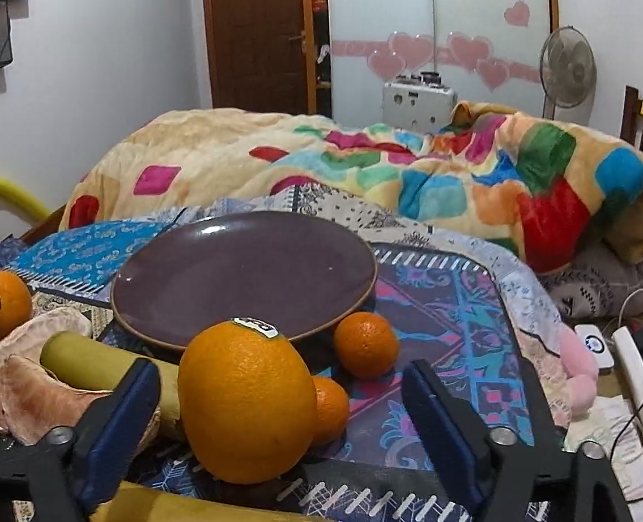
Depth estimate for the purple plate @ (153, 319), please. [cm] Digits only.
20.5
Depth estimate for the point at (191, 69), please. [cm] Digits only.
231.9
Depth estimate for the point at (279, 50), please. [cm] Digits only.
227.7
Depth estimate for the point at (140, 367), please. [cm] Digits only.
8.7
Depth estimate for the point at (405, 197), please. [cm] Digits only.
54.9
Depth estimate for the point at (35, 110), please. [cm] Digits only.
100.2
